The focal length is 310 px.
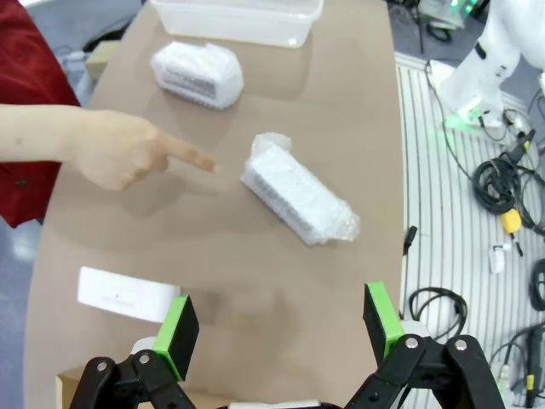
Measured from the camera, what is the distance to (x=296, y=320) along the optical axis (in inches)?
16.60

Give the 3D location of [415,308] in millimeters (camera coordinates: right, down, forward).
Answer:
(286, 202, 566)

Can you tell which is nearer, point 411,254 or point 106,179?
point 106,179

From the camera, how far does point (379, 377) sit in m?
0.079

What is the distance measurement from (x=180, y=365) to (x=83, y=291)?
0.312 m

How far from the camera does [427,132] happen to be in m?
0.694

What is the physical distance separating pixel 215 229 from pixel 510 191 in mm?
717

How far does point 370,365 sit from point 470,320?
33.7cm

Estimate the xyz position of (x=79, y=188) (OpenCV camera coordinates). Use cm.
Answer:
(-32.6, -3.5, 44.6)

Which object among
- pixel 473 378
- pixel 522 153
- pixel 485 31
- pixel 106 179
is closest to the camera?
pixel 473 378

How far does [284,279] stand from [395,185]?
0.801 ft

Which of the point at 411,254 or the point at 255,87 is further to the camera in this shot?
the point at 411,254

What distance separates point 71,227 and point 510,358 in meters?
0.985

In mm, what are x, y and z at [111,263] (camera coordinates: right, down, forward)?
(-246, 82, 419)

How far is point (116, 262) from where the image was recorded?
16.54 inches

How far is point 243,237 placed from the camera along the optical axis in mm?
449

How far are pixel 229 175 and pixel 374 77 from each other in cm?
35.3

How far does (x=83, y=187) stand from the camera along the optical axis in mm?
447

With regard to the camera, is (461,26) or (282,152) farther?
(461,26)

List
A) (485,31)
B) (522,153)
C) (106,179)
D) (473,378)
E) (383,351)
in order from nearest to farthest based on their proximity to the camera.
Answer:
(473,378) < (383,351) < (106,179) < (485,31) < (522,153)

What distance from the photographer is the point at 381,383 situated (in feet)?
0.250

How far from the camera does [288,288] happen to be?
1.424 feet

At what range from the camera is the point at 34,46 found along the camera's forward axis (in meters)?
0.435
